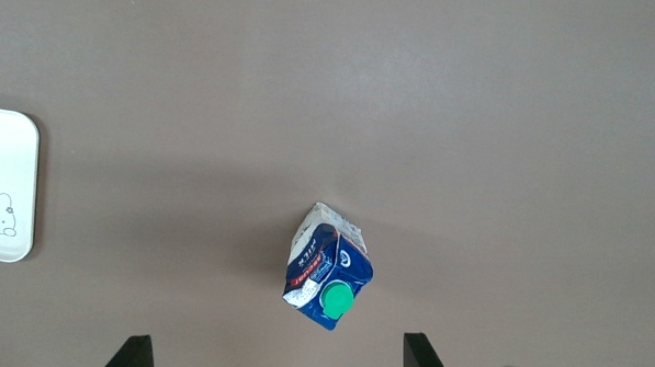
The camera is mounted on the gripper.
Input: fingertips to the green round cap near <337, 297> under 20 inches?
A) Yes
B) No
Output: A) Yes
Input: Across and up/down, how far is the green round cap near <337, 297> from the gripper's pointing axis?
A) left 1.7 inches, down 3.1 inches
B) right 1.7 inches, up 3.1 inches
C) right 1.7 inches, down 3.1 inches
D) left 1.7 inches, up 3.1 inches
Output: C) right 1.7 inches, down 3.1 inches
